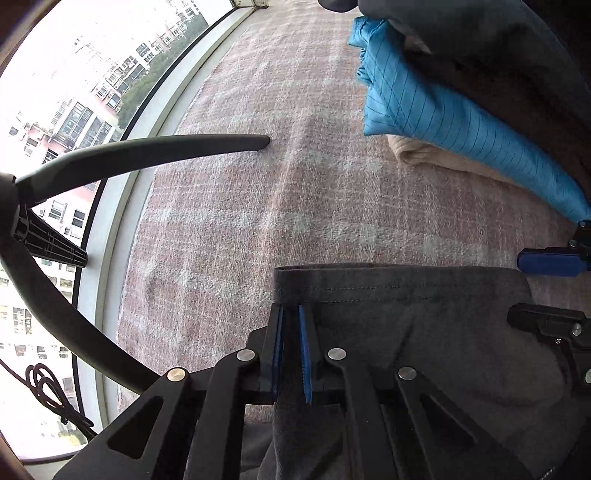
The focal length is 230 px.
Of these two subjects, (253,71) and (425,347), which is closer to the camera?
(425,347)

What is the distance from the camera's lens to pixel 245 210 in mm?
198

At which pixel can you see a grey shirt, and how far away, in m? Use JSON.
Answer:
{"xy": [424, 332], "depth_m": 0.120}

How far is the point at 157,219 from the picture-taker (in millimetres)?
223

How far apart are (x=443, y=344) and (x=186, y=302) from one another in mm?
213

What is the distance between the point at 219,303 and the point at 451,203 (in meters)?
0.218

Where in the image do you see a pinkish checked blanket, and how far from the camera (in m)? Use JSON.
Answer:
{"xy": [258, 184], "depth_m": 0.200}

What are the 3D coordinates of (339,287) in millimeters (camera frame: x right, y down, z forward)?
(26, 20, 122)

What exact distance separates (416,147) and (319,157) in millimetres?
89

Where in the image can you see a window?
(55, 110)

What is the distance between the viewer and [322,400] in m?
0.062

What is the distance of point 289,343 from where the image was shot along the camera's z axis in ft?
0.372

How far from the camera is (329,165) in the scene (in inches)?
7.48

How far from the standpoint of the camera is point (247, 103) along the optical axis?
0.755 feet

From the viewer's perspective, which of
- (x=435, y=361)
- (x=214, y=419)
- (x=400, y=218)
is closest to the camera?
(x=214, y=419)

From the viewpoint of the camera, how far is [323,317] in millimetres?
121

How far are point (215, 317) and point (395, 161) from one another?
209 millimetres

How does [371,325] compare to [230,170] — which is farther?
[230,170]

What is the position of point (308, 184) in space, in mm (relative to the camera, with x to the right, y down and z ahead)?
(14, -57, 190)

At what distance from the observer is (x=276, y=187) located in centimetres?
19.6
